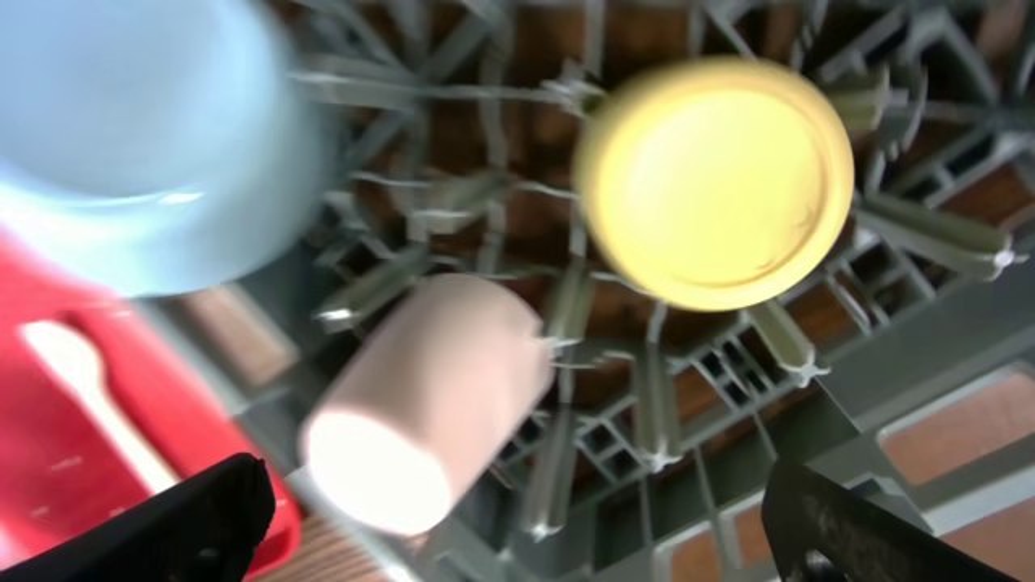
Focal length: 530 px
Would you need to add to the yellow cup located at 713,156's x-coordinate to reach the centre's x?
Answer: no
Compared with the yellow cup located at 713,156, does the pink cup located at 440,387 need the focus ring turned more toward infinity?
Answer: yes
